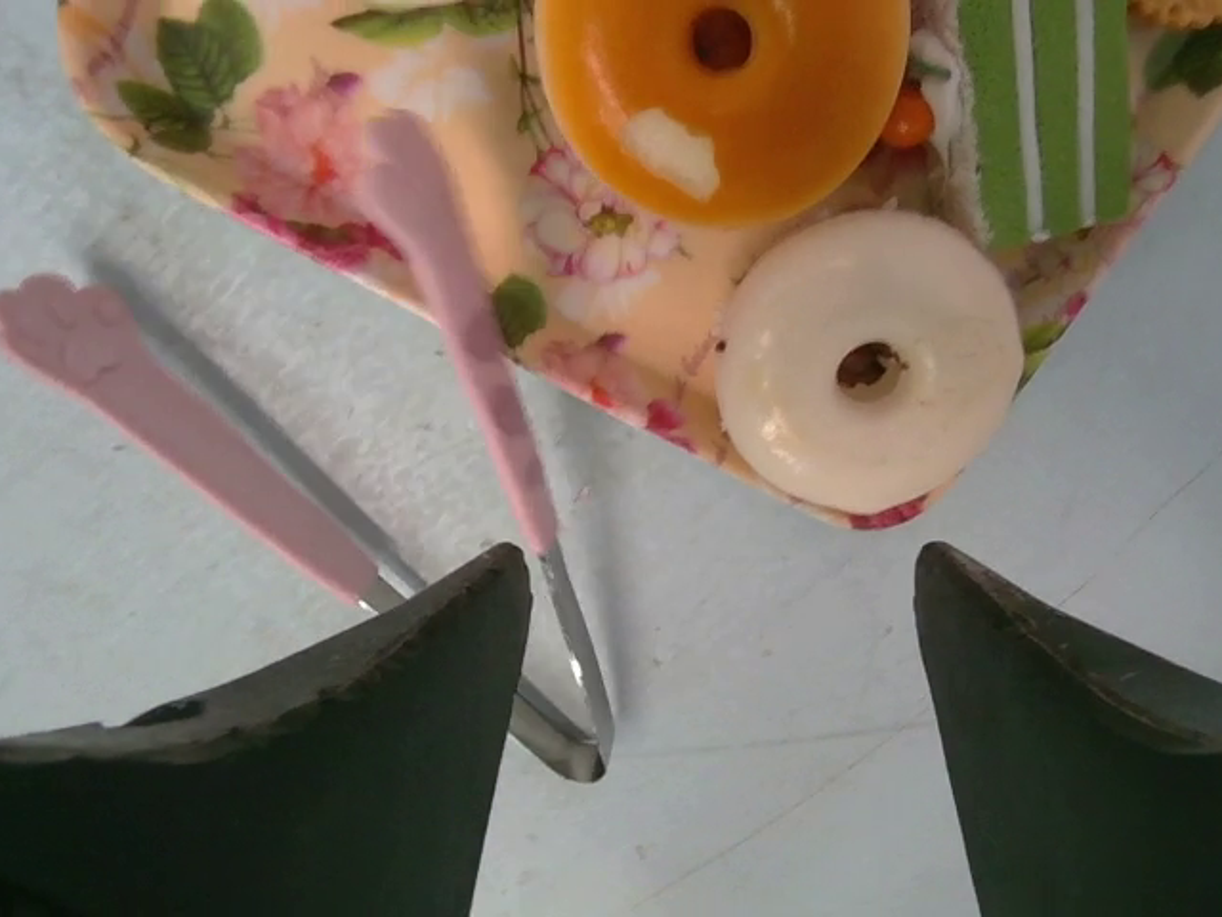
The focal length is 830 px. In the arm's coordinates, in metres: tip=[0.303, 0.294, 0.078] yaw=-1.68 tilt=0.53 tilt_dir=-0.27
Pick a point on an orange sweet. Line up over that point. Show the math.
Orange sweet: at (722, 96)
Going straight down, the gripper lands at: (697, 455)
Offset right in the picture ~ 0.004 m
Offset up in the picture ~ 0.079 m
Picture right, in the arm's axes = (cos(yaw), sin(yaw)) = (cos(-1.68), sin(-1.68)) = (-0.109, -0.994)
Picture up, in the arm's axes = (-sin(yaw), cos(yaw)) = (0.994, -0.109)
Move = offset right * picture right + offset up * picture up = 0.004 * (-0.109, -0.994) + 0.079 * (0.994, -0.109) = (0.078, -0.013) m
Target = tip + move = (0.303, 0.294) + (0.078, -0.013) = (0.381, 0.281) m
Length of the move = sqrt(0.078**2 + (-0.013)**2) = 0.079 m
Lined up before the move (within 0.02 m)? 0.079 >= 0.02, so no
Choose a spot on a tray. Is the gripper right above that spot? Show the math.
Tray: at (233, 94)
Going straight down, the gripper lands at: (697, 455)
Offset right in the picture ~ -0.097 m
Offset up in the picture ~ 0.083 m
Picture right, in the arm's axes = (cos(yaw), sin(yaw)) = (cos(-1.68), sin(-1.68)) = (-0.109, -0.994)
Picture up, in the arm's axes = (-sin(yaw), cos(yaw)) = (0.994, -0.109)
Move = offset right * picture right + offset up * picture up = -0.097 * (-0.109, -0.994) + 0.083 * (0.994, -0.109) = (0.093, 0.087) m
Target = tip + move = (0.303, 0.294) + (0.093, 0.087) = (0.396, 0.381) m
Length of the move = sqrt(0.093**2 + 0.087**2) = 0.127 m
Lined up (within 0.02 m)? 0.127 >= 0.02, so no
